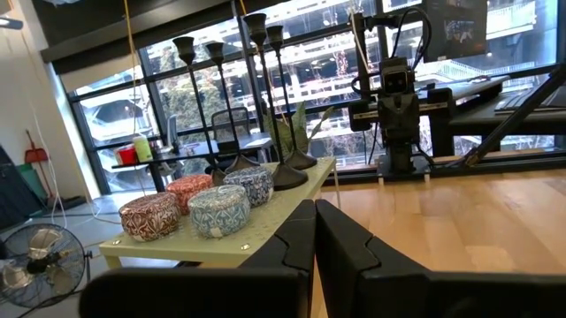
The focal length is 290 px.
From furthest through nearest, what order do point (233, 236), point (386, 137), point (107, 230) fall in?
point (107, 230)
point (386, 137)
point (233, 236)

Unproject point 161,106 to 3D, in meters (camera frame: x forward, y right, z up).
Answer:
(3.758, -1.638, 0.733)

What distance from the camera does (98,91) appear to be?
13.017 ft

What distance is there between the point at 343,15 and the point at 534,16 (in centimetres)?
173.7

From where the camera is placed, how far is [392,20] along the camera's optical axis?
3.920 ft

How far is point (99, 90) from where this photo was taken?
3.958 metres

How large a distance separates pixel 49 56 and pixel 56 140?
1109mm

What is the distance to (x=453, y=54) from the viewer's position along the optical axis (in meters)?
1.124

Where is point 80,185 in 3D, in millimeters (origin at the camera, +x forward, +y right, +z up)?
(4093, -2956, -346)

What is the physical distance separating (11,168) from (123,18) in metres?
2.364

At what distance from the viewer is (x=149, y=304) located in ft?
0.118

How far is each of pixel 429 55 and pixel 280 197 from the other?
93.1 cm

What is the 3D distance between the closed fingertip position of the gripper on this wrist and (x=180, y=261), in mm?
241

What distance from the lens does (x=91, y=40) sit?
358.5 cm

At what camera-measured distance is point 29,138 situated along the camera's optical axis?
389.2cm

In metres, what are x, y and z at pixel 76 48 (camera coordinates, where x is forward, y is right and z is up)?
(3.659, -2.704, 1.473)

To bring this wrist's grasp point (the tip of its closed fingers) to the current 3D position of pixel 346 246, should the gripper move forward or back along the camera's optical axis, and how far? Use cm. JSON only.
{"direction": "back", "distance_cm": 4.1}

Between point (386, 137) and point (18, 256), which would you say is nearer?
point (386, 137)

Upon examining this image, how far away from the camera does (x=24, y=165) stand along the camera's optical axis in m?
3.863

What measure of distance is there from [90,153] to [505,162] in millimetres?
4911

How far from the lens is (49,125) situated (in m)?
3.914

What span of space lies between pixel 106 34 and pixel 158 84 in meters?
0.833

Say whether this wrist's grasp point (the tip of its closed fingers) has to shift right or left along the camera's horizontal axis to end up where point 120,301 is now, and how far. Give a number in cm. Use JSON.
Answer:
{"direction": "left", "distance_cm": 3.1}

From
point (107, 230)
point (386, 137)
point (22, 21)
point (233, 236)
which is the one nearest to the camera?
point (233, 236)

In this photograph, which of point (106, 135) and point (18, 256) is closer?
point (18, 256)

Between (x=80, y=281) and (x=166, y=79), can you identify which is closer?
(x=80, y=281)

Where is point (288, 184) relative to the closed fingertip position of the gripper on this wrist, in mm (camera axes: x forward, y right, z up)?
(287, -6, -12)
